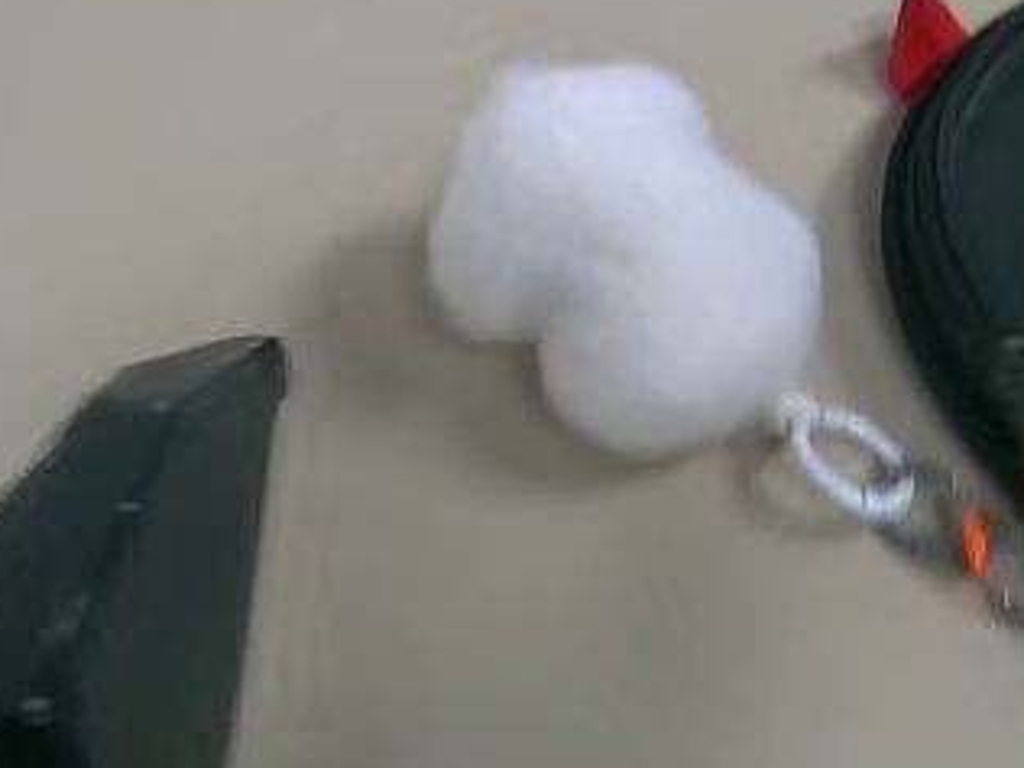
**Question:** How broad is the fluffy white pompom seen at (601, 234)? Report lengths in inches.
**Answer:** 1.7in

